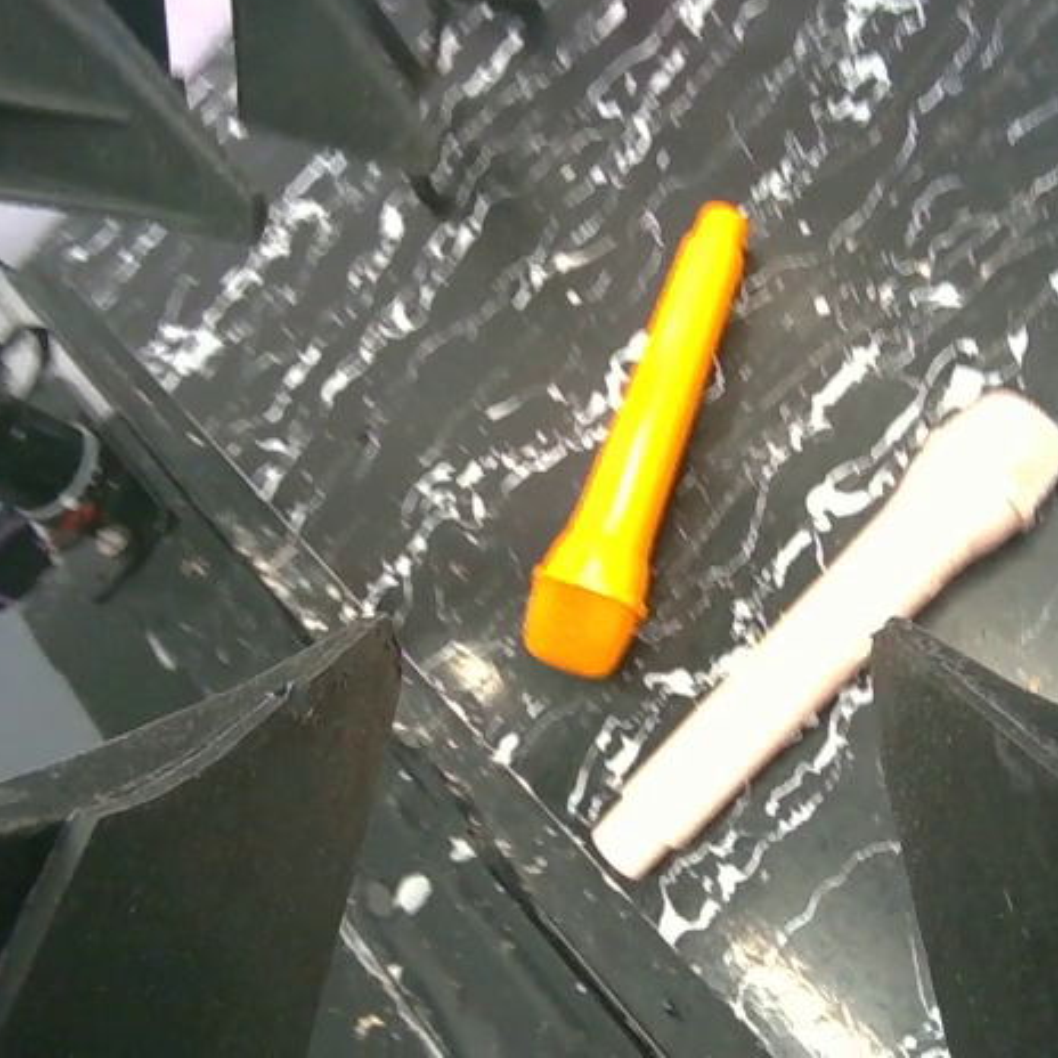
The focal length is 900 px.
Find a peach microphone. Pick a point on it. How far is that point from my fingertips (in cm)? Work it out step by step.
Where the fingertips would meet: pixel (630, 639), depth ≈ 14.9 cm
Peach microphone: pixel (981, 477), depth ≈ 32.4 cm
Forward = object depth - fingertip depth = 32.4 - 14.9 = 17.5 cm
Right of the fingertips ≈ 12.6 cm
Down from the fingertips ≈ -3.5 cm
Distance = sqrt(forward^2 + right^2 + down^2) = sqrt(17.5^2 + 12.6^2 + (-3.5)^2) = 21.8 cm
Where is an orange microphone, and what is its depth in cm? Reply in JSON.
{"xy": [589, 584], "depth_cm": 36.1}
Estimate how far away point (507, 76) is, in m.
0.57
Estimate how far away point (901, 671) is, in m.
0.13
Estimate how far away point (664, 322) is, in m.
0.41
